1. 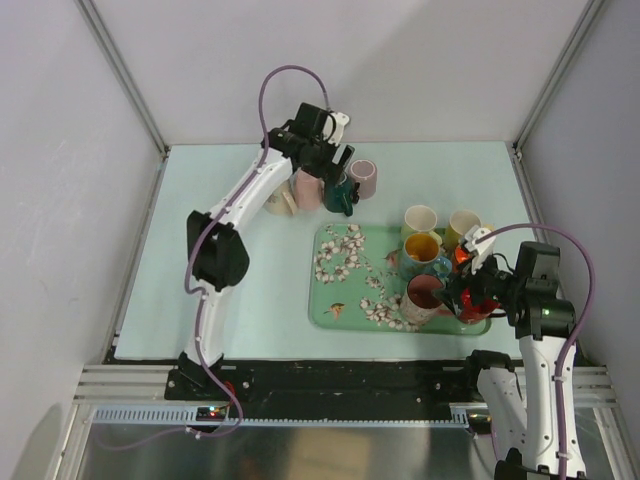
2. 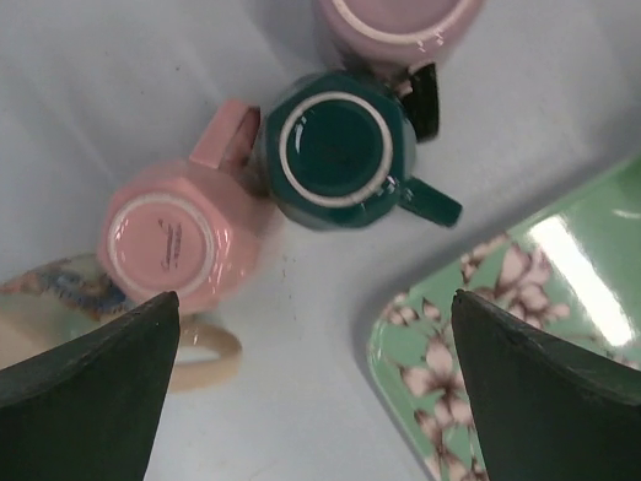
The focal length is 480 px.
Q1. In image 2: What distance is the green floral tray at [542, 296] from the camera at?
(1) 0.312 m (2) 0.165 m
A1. (1) 0.312 m

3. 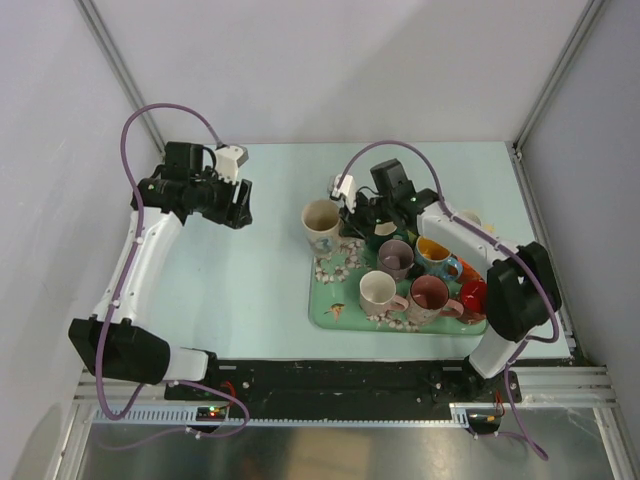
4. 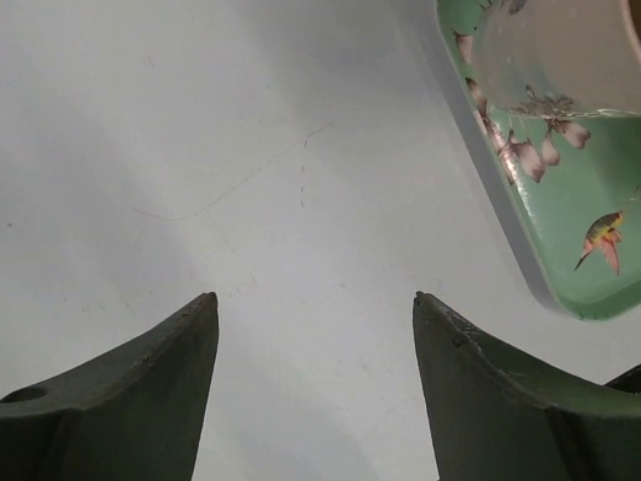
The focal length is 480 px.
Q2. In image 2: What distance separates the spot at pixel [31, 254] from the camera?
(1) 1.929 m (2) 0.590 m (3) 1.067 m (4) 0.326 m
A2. (4) 0.326 m

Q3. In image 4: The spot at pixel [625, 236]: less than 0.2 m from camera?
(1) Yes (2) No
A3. (2) No

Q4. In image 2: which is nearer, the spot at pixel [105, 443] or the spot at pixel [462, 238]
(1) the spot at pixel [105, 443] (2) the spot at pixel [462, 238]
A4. (1) the spot at pixel [105, 443]

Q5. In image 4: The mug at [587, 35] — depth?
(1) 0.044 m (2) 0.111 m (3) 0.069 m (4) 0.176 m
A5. (4) 0.176 m

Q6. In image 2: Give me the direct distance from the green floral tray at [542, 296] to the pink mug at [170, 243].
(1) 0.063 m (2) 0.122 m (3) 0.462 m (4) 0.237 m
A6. (4) 0.237 m

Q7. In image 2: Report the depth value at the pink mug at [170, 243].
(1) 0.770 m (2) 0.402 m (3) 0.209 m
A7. (3) 0.209 m

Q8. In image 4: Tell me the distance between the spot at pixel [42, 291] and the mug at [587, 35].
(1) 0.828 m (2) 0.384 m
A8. (2) 0.384 m

